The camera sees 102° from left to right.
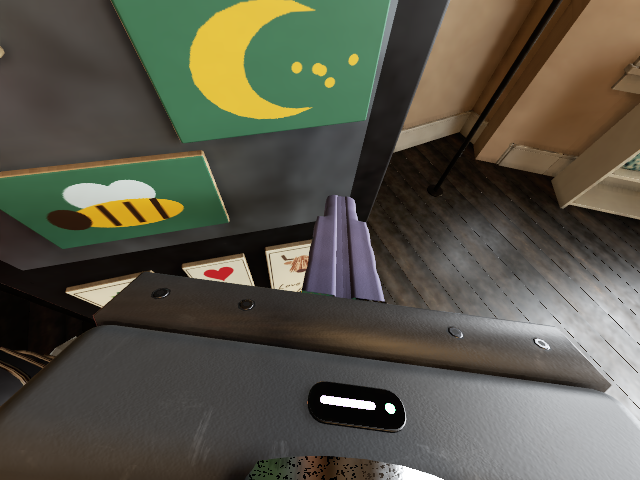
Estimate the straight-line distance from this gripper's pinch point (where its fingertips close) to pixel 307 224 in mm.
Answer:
57

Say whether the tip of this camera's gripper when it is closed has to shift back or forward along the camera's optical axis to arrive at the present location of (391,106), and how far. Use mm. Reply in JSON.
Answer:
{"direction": "back", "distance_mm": 40}

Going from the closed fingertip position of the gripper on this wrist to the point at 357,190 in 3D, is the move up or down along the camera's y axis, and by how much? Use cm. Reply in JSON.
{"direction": "up", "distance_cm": 2.0}

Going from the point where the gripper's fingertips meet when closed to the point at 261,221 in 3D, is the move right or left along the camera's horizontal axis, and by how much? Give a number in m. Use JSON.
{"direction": "left", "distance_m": 0.067}

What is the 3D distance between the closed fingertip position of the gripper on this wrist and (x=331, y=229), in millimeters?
65

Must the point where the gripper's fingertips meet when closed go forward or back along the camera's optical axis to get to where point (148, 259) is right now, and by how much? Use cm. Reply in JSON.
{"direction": "forward", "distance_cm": 3.2}

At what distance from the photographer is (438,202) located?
5.309 ft

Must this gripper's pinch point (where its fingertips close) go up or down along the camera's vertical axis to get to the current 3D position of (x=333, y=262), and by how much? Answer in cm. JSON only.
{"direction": "down", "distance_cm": 3.3}

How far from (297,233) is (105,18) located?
0.192m

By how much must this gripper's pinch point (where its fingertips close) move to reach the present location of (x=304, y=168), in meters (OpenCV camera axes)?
(-0.026, -0.029, -0.016)

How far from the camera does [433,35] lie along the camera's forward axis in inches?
5.37

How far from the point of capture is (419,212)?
61.65 inches

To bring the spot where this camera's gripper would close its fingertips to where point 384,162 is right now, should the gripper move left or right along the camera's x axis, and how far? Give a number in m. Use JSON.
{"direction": "right", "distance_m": 0.037}

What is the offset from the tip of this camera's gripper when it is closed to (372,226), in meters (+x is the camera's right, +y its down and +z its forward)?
(0.284, -0.053, 1.282)

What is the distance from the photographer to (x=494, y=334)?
0.074 metres

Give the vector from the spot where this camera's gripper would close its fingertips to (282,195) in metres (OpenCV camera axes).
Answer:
(-0.045, -0.012, 0.003)

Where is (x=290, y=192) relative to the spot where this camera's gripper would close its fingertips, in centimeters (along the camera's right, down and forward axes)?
(-3.8, -1.5, 0.2)

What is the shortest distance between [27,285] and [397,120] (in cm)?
33.3

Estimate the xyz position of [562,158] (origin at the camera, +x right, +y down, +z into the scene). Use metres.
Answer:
(1.571, -0.528, 1.692)

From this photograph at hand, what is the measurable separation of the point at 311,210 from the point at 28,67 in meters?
0.176
